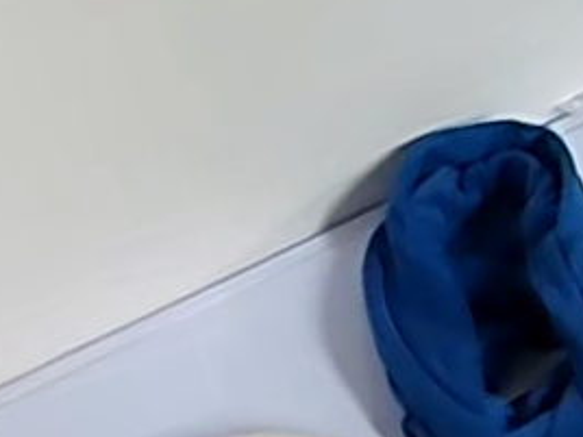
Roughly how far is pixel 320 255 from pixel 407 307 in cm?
8.2

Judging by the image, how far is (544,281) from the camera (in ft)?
2.11

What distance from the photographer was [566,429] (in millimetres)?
618

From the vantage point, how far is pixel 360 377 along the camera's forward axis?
0.69 m

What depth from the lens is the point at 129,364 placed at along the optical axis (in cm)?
73.9

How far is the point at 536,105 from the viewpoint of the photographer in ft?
2.67

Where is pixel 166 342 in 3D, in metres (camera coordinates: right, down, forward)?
(-0.071, 0.071, 0.740)

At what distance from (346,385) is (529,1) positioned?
0.888ft

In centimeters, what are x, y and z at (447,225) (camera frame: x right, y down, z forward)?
(8.5, 0.4, 70.3)

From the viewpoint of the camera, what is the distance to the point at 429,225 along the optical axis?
2.292 ft

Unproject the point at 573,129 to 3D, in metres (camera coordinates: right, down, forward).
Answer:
(0.177, -0.056, 0.805)

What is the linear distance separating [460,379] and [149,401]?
0.19 m

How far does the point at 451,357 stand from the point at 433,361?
0.039 ft

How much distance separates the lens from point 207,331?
0.73 metres

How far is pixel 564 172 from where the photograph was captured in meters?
0.70

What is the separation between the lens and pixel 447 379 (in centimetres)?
63.1
